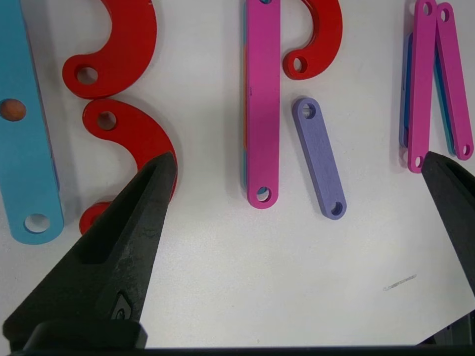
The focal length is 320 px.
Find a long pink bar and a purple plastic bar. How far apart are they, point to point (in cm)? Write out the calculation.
Long pink bar: pixel (423, 50), depth: about 23.6 cm
Purple plastic bar: pixel (307, 110), depth: about 20.9 cm
Gap across the image: about 10.3 cm
Depth gap = 23.6 - 20.9 = 2.7 cm
Distance = sqrt(gap across the image^2 + depth gap^2) = sqrt(10.3^2 + 2.7^2) = 10.6 cm
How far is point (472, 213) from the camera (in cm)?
8.9
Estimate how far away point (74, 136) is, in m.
0.15
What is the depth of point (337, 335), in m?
0.25
